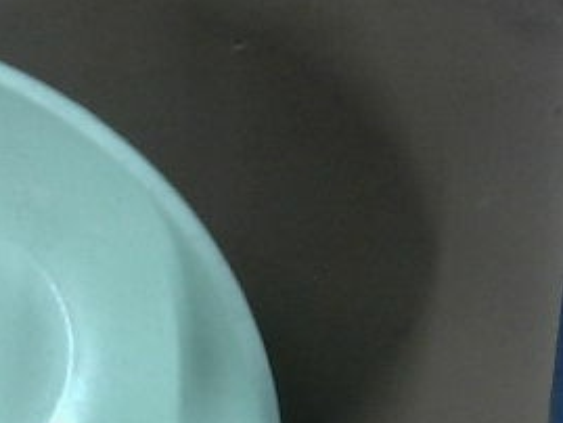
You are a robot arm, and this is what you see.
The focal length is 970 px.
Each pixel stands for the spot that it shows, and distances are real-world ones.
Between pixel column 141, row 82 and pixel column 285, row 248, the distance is 4.4 centimeters.
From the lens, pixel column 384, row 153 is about 19.3 centimeters away.
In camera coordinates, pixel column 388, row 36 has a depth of 18.8 centimeters.
